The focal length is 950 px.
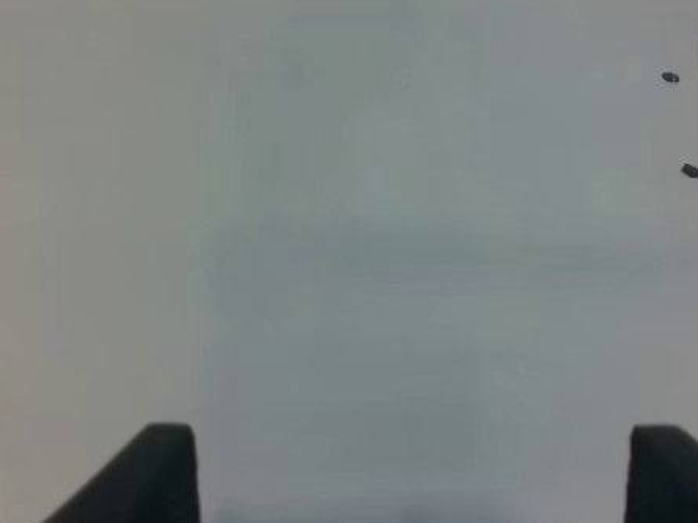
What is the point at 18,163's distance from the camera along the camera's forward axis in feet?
1.383

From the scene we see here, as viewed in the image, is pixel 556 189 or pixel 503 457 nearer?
pixel 503 457

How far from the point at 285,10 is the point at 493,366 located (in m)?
0.222

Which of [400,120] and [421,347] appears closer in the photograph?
[421,347]

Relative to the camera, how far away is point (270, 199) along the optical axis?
40.4 cm

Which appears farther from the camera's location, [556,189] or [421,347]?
[556,189]

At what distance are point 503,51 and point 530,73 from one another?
1.9 centimetres

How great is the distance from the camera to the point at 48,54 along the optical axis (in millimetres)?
462

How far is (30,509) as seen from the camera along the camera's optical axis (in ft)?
1.084

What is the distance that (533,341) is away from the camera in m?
0.358

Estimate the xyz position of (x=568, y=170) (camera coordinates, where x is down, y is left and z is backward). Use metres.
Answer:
(-0.039, -0.094, -0.406)

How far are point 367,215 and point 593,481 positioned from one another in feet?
0.459

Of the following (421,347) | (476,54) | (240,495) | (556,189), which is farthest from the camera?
(476,54)

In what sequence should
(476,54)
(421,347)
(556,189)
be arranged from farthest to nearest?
(476,54) → (556,189) → (421,347)

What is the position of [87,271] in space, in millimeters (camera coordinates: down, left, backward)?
(4, 103, -386)

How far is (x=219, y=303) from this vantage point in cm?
37.5

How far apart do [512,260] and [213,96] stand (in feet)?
0.527

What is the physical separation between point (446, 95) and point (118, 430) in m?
0.206

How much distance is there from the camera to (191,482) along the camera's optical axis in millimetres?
118

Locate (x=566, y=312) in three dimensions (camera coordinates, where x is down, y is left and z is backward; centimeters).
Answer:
(2.0, -8.3, -36.4)

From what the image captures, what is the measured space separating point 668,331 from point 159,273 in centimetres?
19.8

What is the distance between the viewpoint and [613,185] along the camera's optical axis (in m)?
0.400

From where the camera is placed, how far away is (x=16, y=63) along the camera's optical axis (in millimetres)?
459
